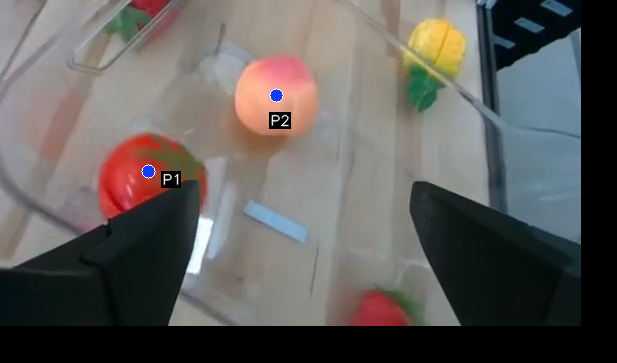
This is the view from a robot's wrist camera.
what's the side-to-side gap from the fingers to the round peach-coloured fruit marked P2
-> left 0.9 cm
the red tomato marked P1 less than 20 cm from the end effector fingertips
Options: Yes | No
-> Yes
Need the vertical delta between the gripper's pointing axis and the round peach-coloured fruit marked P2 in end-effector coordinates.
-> up 0.6 cm
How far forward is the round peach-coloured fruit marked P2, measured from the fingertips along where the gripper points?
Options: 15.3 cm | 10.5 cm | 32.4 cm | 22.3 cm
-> 10.5 cm
